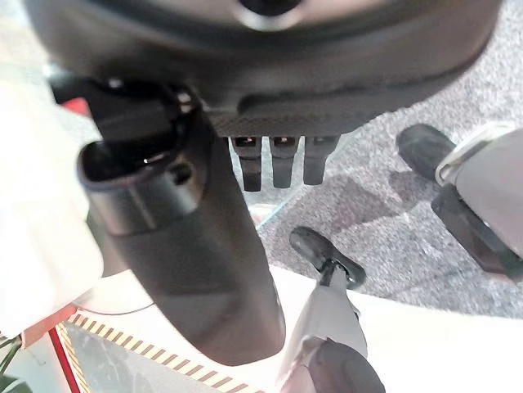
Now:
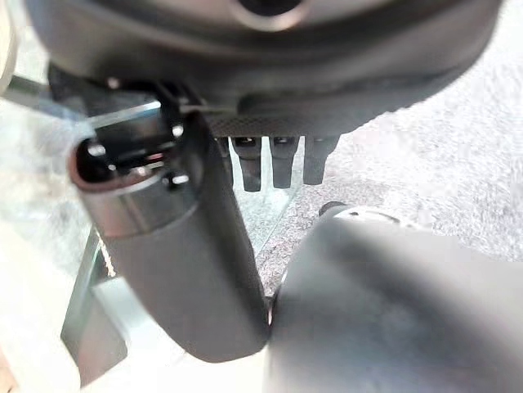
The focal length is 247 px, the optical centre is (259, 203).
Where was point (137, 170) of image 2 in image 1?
moved
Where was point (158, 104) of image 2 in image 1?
moved
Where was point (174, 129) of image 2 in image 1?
moved
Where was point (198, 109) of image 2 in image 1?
on the gripper
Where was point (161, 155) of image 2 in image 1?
moved
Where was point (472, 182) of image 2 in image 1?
out of view
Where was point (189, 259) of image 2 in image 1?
moved
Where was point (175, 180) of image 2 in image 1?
moved
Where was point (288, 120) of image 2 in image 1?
on the gripper
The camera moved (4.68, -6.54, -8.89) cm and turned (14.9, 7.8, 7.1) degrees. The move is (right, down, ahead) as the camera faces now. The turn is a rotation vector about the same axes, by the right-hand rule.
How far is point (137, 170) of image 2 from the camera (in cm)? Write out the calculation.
In image 1: it moved, so can't triangulate
Depth ≈ 5.9 cm
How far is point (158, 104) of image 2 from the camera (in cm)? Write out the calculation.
In image 1: it moved, so can't triangulate
Depth ≈ 5.5 cm
